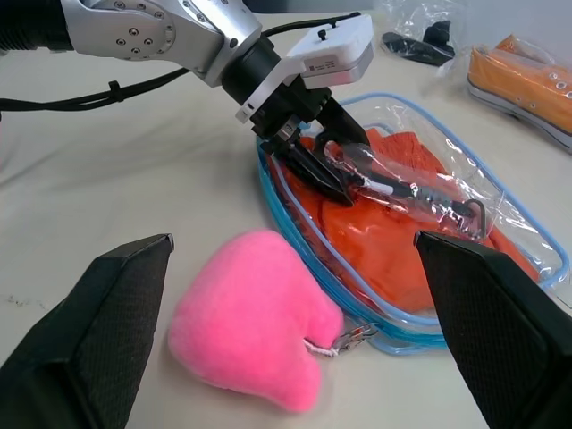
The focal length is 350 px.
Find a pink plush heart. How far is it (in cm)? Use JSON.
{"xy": [245, 317], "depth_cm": 17.5}
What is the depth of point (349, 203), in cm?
27.7
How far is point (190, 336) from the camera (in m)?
0.16
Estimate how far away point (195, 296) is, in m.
0.18
